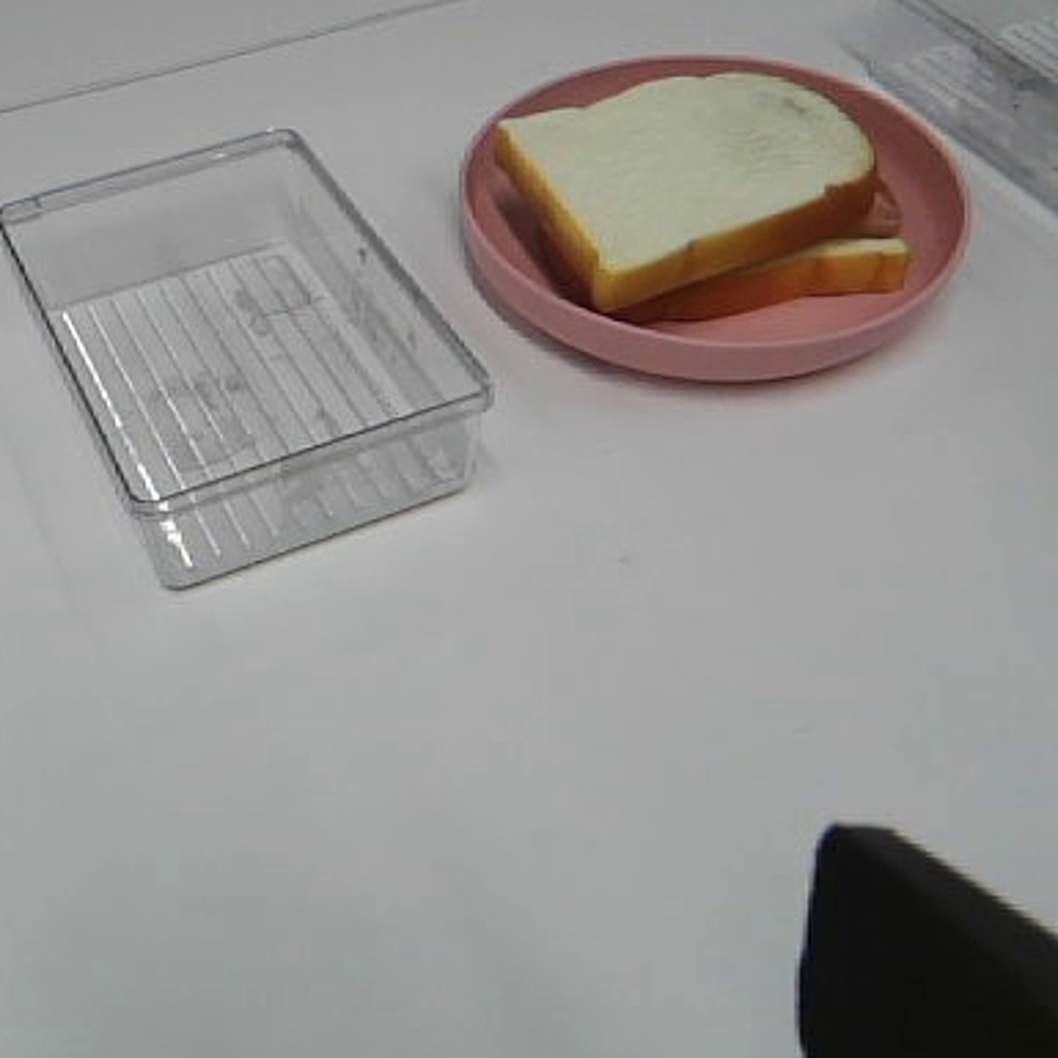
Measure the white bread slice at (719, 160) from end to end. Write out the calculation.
Physical span ~ 13.5 cm
Edges: (543, 221), (847, 117)
Apparent span = sqrt((847 - 543)**2 + (221 - 117)**2) = 321 px
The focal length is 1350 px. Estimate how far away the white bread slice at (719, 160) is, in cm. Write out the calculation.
Distance = focal length * physical span / apparent span = 1350 * 13.5 / 321 = 56.8 cm
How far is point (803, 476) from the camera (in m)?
0.503
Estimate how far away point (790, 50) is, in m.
0.703
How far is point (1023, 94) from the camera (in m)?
0.600
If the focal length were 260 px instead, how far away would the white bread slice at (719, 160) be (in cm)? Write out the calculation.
Distance = focal length * physical span / apparent span = 260 * 13.5 / 321 = 10.9 cm
